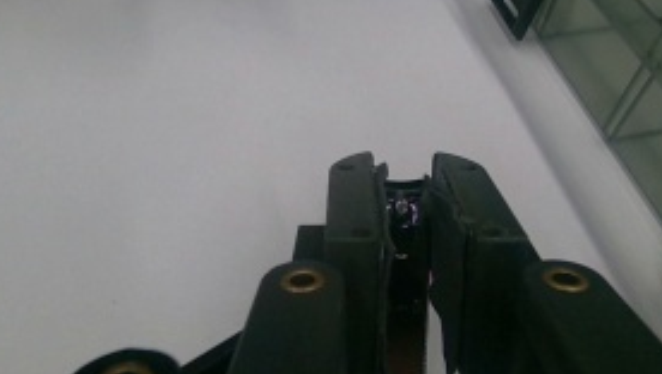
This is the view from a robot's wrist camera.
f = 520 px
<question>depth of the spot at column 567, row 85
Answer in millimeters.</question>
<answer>169 mm</answer>
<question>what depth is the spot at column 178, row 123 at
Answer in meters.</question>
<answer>0.161 m</answer>
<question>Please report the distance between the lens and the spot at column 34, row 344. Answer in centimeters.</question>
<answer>12.4 cm</answer>
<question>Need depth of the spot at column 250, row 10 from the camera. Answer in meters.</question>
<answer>0.190 m</answer>
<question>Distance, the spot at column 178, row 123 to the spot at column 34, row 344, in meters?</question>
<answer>0.070 m</answer>
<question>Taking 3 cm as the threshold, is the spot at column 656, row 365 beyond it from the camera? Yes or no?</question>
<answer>Yes</answer>
